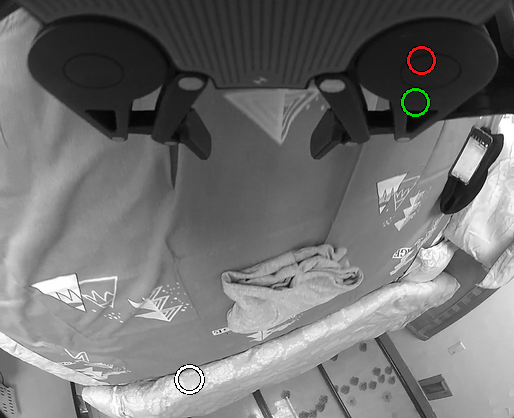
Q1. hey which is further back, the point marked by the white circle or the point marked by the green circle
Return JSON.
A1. {"result": "point marked by the white circle"}

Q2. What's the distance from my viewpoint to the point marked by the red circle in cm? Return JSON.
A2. {"result_cm": 4.0}

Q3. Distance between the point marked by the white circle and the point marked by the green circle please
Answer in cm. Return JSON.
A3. {"result_cm": 87.7}

